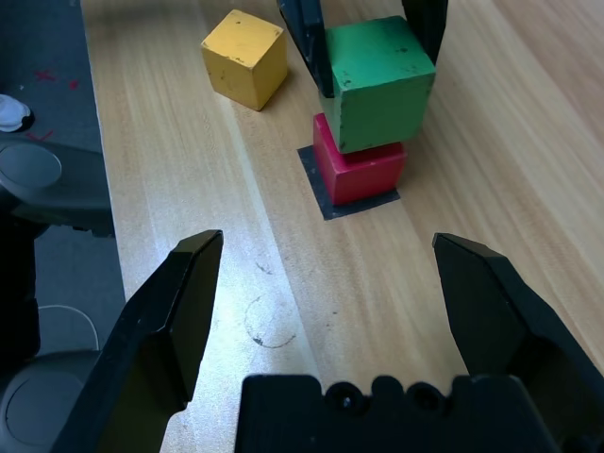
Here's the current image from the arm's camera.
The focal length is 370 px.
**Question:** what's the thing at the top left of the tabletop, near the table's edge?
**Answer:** a yellow block

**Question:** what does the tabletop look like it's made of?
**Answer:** It looks like wood, or a wood-grain laminate.

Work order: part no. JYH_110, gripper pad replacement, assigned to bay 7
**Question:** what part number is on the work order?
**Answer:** The part number is JYH_110.

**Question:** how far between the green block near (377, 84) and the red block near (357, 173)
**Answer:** Estimated: 0.055 m.

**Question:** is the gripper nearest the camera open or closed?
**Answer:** It's open, with its two fingers spread wide apart.

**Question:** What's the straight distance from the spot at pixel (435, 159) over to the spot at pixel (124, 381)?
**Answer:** approx 0.225 m

